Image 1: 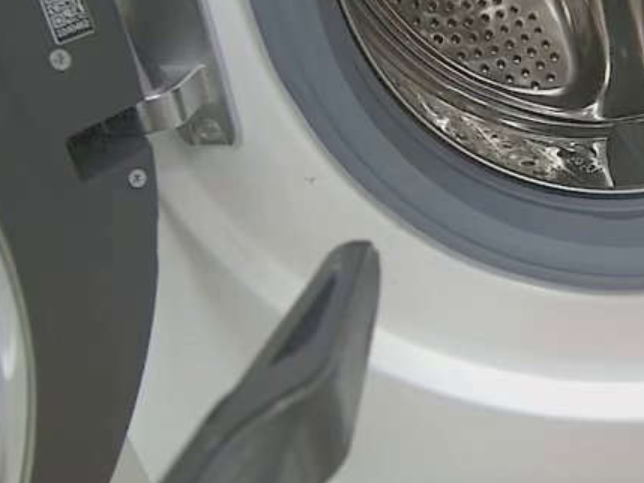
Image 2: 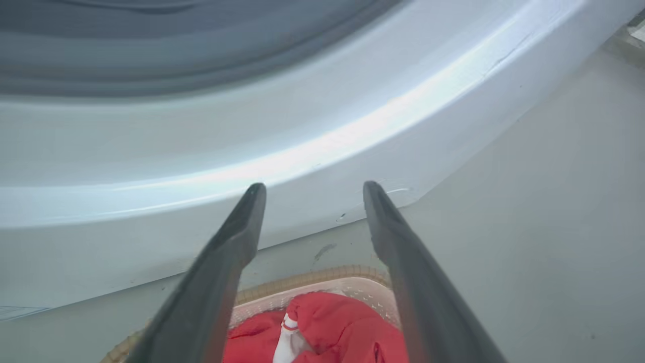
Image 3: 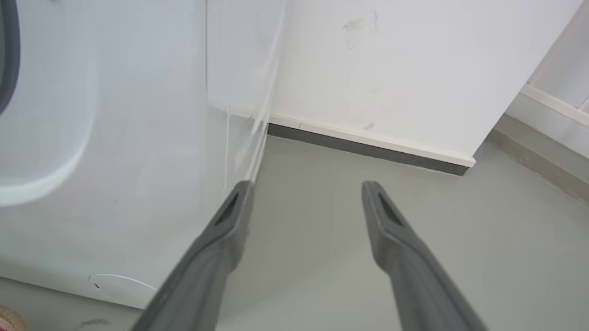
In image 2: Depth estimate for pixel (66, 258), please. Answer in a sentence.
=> From where the picture was taken, pixel (66, 258) is about 19.8 cm away.
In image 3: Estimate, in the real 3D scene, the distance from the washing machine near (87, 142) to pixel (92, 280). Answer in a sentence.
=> The real-world distance between the washing machine near (87, 142) and pixel (92, 280) is approximately 26.7 cm.
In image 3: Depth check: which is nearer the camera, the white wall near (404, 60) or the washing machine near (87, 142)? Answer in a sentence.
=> Between the white wall near (404, 60) and the washing machine near (87, 142), the one closer to the camera is the washing machine.
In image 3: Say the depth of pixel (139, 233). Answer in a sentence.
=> Relative to the camera, pixel (139, 233) sits at a depth of 28.5 cm.
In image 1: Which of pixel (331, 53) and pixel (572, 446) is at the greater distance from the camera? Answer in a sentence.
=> Between pixel (331, 53) and pixel (572, 446), the greater distance from the camera belongs to pixel (572, 446).
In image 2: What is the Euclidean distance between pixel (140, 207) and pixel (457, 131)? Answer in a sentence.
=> Taking depth into account, pixel (140, 207) and pixel (457, 131) are 26.3 cm apart.
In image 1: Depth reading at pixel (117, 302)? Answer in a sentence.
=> Measured from the camera, pixel (117, 302) is 34.2 cm away.
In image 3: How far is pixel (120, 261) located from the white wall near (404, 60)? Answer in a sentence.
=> Measured in 3D, the distance from pixel (120, 261) to the white wall near (404, 60) is 74.6 cm.
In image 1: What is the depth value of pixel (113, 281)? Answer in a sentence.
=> As far as I can tell, pixel (113, 281) is 33.8 cm from the camera.
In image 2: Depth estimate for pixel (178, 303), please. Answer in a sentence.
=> Relative to the camera, pixel (178, 303) sits at a depth of 6.0 cm.
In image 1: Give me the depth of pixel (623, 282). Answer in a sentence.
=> Pixel (623, 282) has a depth from the camera of 37.7 cm.
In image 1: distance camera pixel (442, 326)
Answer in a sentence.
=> Measured from the camera, pixel (442, 326) is 42.6 cm away.
